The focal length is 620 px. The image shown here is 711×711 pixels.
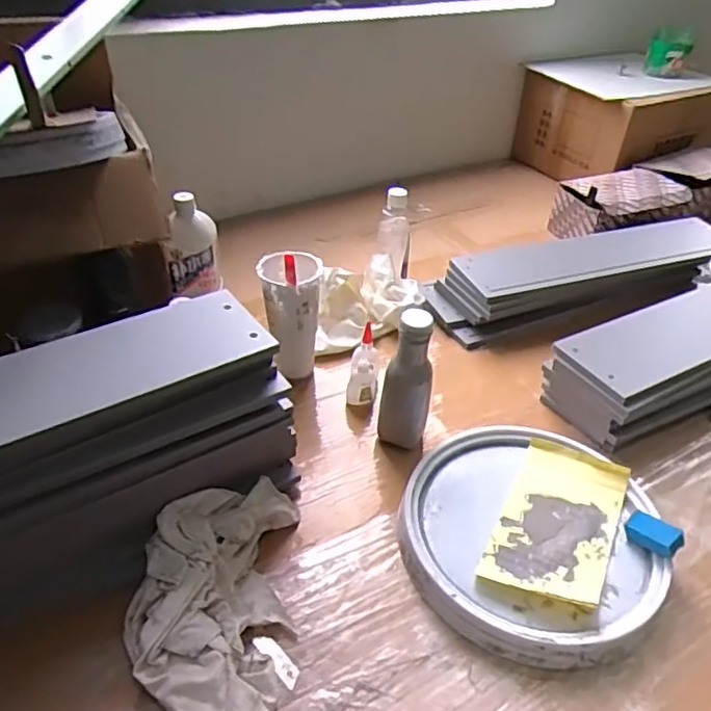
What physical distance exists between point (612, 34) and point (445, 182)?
60.7 cm

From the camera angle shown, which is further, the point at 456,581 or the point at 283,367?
the point at 283,367

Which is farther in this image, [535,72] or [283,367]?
[535,72]

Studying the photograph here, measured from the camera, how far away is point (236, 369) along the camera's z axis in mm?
622

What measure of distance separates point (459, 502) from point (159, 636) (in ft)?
1.16

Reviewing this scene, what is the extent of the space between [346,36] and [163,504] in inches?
45.27

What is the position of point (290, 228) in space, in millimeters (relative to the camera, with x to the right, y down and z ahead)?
(-132, -259, 1267)

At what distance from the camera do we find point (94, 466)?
1.892 ft

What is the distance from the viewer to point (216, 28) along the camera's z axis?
1.18m

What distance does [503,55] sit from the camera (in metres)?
1.55

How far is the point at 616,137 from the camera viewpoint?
4.611 feet

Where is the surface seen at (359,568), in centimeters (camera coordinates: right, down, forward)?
(0.4, 23.4, 68.6)

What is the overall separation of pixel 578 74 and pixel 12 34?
47.54 inches

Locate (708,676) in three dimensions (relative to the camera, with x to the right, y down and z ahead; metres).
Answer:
(0.343, 0.312, 0.605)

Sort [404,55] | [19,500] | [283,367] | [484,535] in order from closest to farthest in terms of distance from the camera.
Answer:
1. [19,500]
2. [484,535]
3. [283,367]
4. [404,55]

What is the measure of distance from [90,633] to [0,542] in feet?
0.42

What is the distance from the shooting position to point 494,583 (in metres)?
0.65

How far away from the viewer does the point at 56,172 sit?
0.79 m

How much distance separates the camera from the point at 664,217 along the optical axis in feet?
4.21

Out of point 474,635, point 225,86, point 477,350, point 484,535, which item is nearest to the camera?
point 474,635

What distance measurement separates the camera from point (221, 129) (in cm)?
122.6

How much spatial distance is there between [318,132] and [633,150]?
28.31 inches
